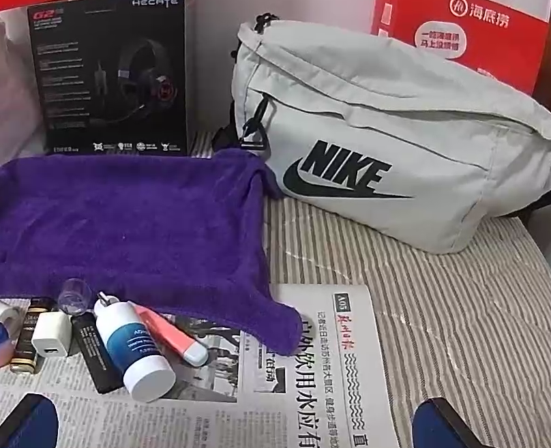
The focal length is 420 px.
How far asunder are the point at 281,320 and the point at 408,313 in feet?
0.42

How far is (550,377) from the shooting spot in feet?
1.04

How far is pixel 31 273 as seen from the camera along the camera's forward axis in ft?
1.05

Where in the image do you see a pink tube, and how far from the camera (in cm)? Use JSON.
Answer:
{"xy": [174, 335], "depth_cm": 31.2}

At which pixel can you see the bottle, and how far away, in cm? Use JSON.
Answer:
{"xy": [133, 341], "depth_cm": 27.5}

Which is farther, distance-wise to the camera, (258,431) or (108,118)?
(108,118)

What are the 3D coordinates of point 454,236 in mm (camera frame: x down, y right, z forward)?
(10, 195, 428)

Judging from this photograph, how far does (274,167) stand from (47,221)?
0.27 meters

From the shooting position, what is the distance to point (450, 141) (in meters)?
0.39

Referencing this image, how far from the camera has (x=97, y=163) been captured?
48.4cm

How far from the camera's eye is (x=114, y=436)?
0.806 ft

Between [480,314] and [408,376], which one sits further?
[480,314]

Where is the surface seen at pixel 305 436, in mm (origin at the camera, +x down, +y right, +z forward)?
(144, 23, 261)

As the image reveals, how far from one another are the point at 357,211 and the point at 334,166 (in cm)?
5.5

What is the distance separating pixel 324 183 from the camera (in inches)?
17.74

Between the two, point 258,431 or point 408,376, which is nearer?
point 258,431

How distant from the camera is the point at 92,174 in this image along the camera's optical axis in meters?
0.48

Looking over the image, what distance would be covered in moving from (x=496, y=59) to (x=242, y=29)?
0.33 meters

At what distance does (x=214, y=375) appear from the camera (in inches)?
11.75
